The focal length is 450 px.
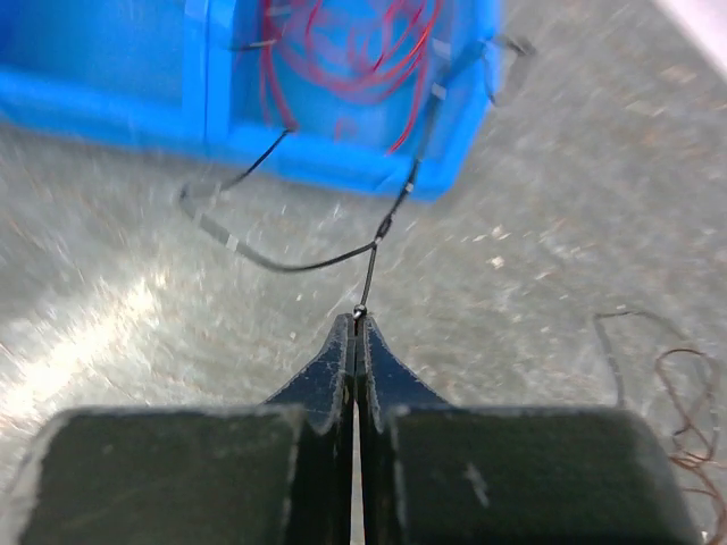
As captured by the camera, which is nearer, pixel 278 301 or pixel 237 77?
pixel 237 77

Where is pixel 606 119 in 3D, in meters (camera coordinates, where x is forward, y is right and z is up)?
(0.403, 0.224, 0.140)

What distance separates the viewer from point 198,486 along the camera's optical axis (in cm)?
3.1

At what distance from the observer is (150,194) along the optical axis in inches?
11.46

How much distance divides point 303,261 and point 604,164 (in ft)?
0.932

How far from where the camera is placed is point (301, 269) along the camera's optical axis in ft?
1.004

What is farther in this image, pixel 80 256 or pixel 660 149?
pixel 660 149

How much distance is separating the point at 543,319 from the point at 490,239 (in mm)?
75

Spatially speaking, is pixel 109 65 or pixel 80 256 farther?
pixel 109 65

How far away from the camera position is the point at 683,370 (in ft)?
1.207

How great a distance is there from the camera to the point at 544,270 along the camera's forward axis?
0.354 metres

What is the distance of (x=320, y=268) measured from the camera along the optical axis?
0.309 metres

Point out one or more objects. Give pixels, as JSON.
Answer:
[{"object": "thin black cable", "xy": [381, 227]}]

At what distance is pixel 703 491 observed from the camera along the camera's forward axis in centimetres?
35.0

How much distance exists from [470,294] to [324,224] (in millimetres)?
121

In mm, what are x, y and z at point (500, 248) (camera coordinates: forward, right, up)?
(348, 109, 20)

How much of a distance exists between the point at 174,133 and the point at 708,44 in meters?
0.536

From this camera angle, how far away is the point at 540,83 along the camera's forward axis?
392 millimetres
